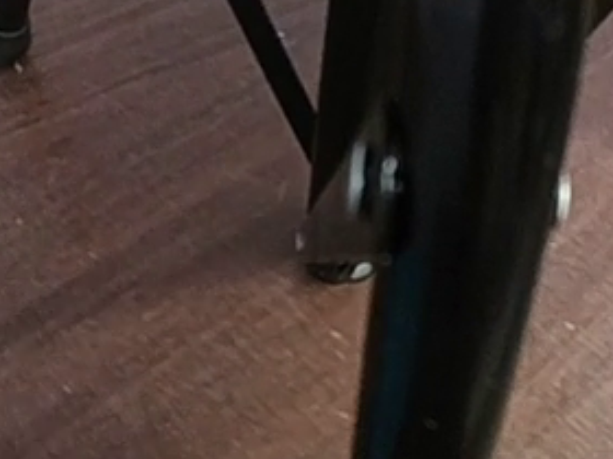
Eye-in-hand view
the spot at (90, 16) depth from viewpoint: 0.286m.
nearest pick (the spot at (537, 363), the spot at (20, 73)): The spot at (537, 363).
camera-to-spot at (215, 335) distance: 0.207m.
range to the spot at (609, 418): 0.196m.
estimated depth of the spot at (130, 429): 0.189m.
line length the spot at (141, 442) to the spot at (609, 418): 0.129m.
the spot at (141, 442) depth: 0.187m.
